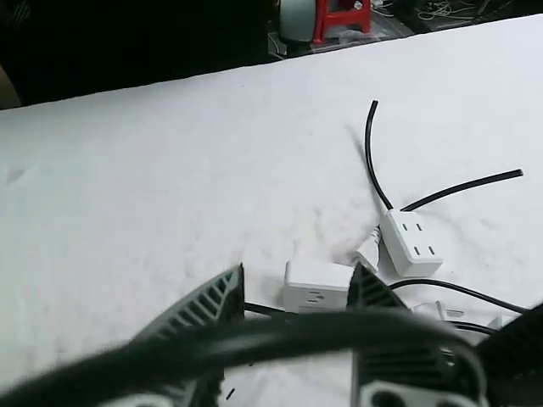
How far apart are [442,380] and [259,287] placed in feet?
0.693

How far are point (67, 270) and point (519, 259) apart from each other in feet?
1.153

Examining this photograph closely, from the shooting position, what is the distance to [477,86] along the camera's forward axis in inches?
16.25

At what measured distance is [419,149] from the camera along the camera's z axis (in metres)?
0.359

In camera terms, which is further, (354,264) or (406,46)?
(406,46)

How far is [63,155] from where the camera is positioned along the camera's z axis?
439mm

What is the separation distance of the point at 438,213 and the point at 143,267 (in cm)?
24.3

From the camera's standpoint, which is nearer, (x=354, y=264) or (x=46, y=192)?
(x=354, y=264)

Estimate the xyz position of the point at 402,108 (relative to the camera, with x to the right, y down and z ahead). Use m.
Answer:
(0.136, -0.100, 0.404)

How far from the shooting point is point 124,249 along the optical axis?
0.331m

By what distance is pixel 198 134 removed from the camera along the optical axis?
1.403 ft

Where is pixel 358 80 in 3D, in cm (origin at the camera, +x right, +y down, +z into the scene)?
(10.0, -14.4, 45.2)

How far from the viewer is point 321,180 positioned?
351mm

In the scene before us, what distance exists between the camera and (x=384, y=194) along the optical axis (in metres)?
0.328

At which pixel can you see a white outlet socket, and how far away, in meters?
[316, 286], 0.246 meters

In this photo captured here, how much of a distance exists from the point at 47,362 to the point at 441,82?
452 millimetres

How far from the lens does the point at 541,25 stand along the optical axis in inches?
19.04

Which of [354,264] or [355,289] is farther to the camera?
[354,264]
